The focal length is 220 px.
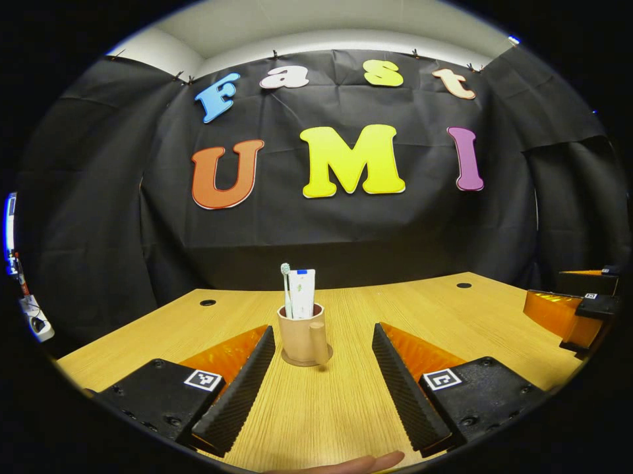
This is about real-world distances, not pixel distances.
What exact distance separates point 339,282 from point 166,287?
64.8 centimetres

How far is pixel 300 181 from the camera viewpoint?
65.3 cm

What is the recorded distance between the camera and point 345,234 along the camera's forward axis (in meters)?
0.64

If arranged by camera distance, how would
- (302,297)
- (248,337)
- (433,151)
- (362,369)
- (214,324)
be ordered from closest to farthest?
(248,337) < (362,369) < (302,297) < (214,324) < (433,151)

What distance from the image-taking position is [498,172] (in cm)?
55.8

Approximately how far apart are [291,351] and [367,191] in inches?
21.49

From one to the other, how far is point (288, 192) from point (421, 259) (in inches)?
19.87

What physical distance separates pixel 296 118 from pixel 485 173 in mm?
746

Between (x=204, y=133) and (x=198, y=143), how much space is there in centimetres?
5.8

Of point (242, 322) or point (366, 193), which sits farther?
point (366, 193)

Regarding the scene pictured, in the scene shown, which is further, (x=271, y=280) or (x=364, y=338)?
(x=271, y=280)

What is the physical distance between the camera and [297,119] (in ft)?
2.12

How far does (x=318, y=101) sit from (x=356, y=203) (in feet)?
1.57

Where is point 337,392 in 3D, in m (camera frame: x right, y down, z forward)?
(0.024, 0.228, 0.202)

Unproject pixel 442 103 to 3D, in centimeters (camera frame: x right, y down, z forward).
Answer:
(52.5, -65.3, 60.0)

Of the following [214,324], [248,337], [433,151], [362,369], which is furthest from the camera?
[433,151]

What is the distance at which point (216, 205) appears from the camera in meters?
0.65

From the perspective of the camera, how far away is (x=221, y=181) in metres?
0.65

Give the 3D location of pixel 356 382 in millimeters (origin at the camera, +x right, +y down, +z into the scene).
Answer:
(52, 226, 218)

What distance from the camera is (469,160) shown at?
23.13 inches

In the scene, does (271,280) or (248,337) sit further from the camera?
(271,280)

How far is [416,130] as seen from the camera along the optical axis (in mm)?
627

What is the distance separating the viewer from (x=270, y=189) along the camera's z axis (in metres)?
0.65
